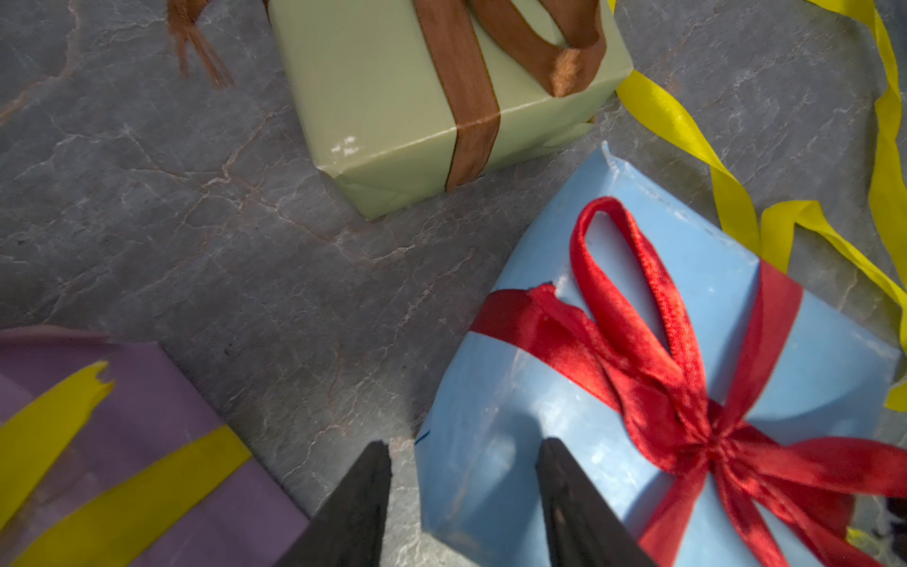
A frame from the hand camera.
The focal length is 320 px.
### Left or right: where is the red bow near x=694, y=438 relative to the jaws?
right

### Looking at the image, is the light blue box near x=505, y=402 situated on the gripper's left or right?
right

